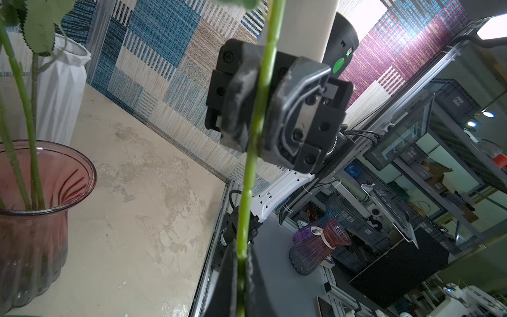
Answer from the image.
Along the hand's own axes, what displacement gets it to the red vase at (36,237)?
Left: 9.5 in, down: 3.3 in, forward: 3.1 in
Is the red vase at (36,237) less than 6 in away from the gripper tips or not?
No
